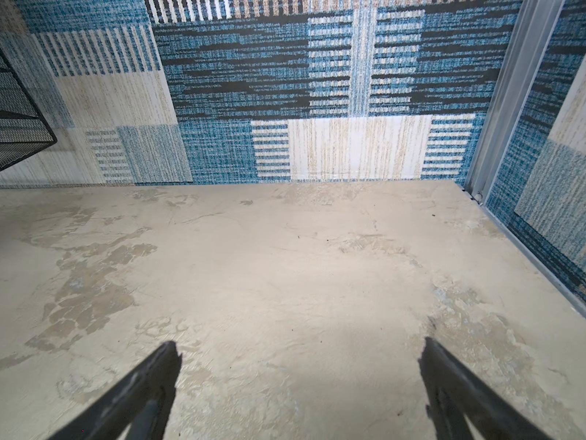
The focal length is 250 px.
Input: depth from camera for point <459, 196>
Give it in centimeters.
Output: approximately 40.1 centimeters
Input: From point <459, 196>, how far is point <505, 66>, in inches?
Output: approximately 7.6 inches
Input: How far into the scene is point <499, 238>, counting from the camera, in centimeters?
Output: approximately 31.3 centimeters
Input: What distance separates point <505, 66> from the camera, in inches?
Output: approximately 14.3 inches
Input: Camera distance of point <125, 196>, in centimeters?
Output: approximately 47.8 centimeters
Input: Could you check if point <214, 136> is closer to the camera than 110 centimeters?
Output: yes
